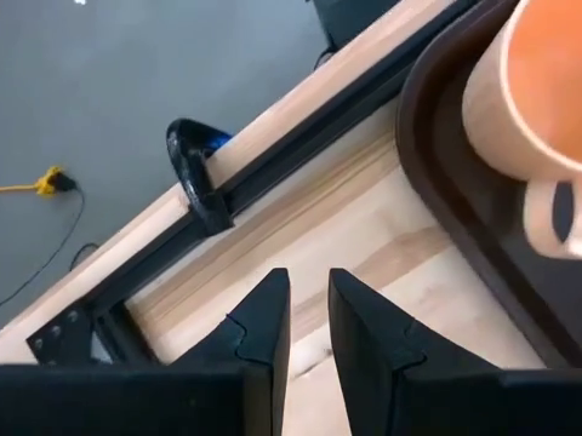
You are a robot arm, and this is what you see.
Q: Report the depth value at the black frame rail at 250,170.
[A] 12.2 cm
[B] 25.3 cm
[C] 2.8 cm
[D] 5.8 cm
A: B
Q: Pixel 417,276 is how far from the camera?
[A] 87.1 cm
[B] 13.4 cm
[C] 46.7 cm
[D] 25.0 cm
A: D
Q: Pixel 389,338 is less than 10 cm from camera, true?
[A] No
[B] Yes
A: B
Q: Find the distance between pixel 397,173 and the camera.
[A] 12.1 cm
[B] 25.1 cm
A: B
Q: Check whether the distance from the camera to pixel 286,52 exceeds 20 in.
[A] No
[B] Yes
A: B
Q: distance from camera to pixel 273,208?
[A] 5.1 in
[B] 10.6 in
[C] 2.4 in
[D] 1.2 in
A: B
